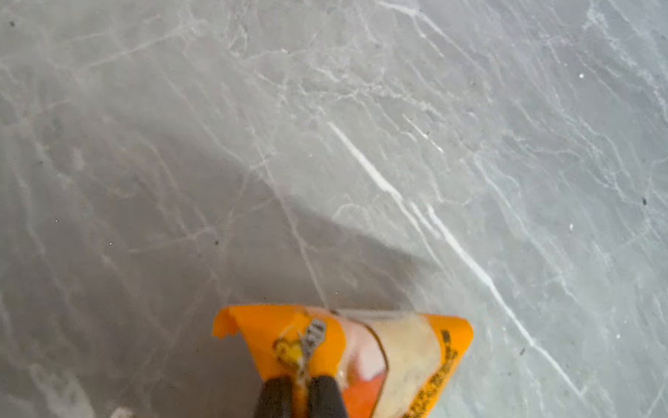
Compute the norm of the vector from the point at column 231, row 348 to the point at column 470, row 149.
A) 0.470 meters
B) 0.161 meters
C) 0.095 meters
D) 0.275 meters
C)
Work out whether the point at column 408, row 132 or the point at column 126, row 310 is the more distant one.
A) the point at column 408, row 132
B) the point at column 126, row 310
A)
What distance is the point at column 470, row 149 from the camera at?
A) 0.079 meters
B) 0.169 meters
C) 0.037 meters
B)
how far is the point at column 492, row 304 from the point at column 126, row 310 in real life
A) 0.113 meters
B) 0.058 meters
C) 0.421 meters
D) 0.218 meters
A)
